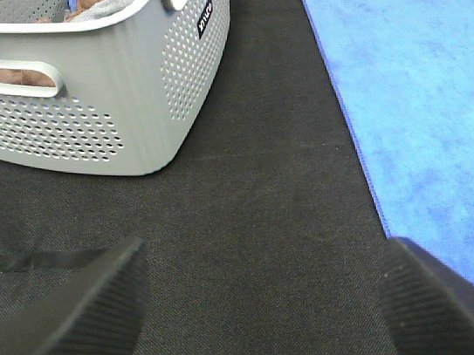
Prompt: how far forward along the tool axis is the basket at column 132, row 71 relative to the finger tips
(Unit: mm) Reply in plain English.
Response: The fingertips would draw level with the basket at column 132, row 71 after a forward move of 248 mm.

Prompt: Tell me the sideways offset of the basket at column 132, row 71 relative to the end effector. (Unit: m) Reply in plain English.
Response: Seen from the wrist camera, the basket at column 132, row 71 is offset from the fingertips by 0.102 m to the left.

